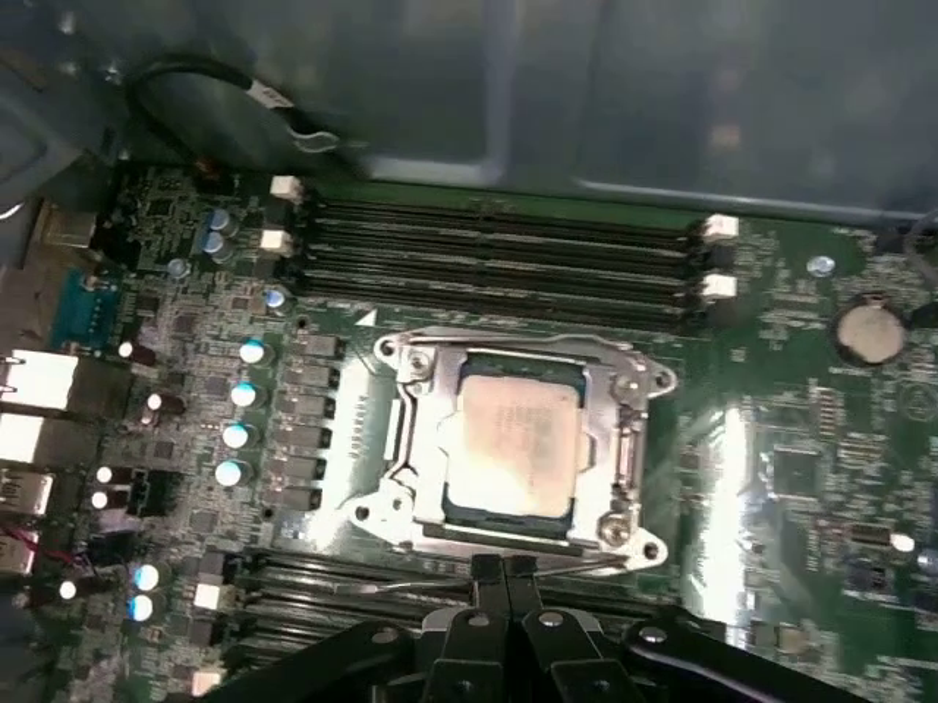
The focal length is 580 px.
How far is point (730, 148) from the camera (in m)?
0.174
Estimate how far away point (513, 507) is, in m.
0.183
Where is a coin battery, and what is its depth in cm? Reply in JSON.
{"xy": [868, 331], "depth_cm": 19.0}
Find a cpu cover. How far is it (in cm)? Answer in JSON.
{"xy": [414, 423], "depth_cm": 19.2}
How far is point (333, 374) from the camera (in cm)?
19.9
